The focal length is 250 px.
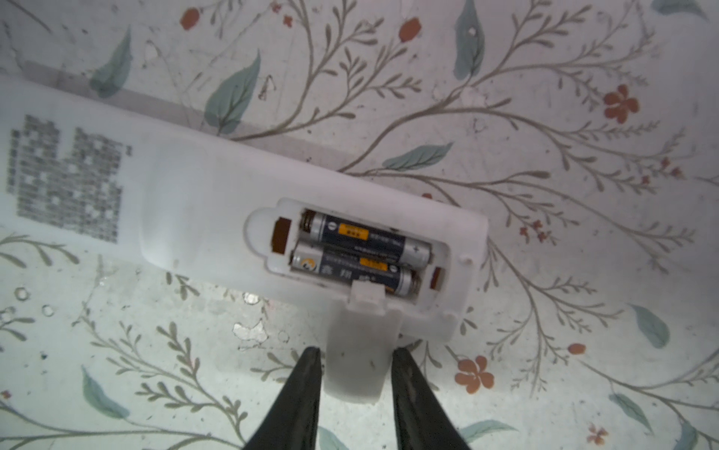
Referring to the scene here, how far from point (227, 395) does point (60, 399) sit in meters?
0.07

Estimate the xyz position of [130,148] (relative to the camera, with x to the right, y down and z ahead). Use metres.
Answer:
(-0.073, -0.021, 0.081)

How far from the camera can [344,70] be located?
9.8 centimetres

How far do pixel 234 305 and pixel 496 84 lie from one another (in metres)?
0.14

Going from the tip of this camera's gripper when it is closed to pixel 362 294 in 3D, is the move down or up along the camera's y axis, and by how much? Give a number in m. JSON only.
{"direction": "up", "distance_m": 0.027}

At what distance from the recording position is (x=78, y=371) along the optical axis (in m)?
0.11

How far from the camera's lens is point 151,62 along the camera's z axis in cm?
9.6

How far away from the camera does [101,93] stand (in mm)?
96

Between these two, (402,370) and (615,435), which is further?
(615,435)

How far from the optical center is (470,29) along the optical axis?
0.318 ft

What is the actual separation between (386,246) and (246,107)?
0.07m

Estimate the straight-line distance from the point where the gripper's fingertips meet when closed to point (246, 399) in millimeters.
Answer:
60

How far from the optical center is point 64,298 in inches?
4.17

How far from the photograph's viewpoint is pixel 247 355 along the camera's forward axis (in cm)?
11.1

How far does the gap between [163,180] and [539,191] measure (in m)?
0.14

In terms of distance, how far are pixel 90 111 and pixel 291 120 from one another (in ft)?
0.21

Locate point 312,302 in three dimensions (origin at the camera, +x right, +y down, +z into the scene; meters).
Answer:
(-0.016, 0.027, 0.087)

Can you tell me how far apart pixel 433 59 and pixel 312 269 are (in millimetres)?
88

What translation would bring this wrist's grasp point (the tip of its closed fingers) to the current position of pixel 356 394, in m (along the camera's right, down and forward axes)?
(0.001, 0.012, 0.001)

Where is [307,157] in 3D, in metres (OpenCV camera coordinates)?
(-0.020, -0.023, 0.101)

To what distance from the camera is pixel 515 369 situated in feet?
0.38

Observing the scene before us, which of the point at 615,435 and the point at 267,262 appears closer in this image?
the point at 267,262

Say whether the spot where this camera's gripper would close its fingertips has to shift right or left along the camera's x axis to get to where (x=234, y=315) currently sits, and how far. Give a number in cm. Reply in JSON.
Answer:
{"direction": "left", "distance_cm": 5.3}

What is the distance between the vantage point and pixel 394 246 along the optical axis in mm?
86

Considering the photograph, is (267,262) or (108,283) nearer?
(267,262)
